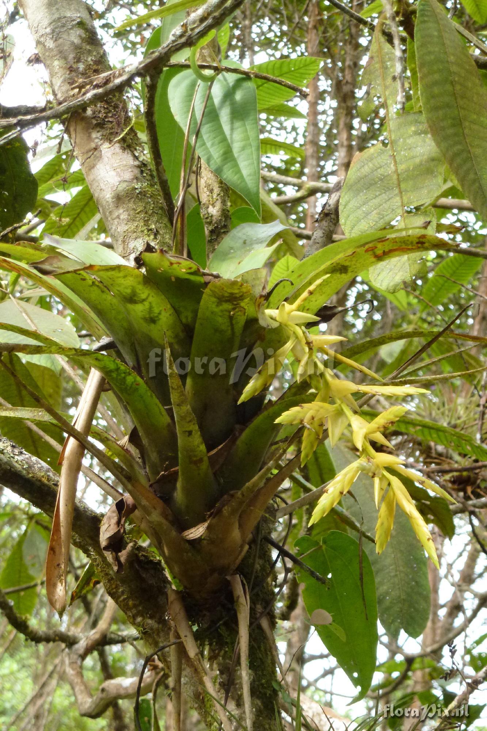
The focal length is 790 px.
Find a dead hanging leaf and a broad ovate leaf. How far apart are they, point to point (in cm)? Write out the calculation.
Dead hanging leaf: at (69, 496), depth ~ 71.4 cm
Broad ovate leaf: at (343, 603), depth ~ 92.6 cm
Difference across the image ~ 31.8 cm
Depth difference = 92.6 - 71.4 = 21.2 cm
Distance = sqrt(difference across the image**2 + depth difference**2) = sqrt(31.8**2 + 21.2**2) = 38.2 cm
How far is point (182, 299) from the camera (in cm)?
73.8
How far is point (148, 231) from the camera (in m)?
1.035
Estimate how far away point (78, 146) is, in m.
1.134
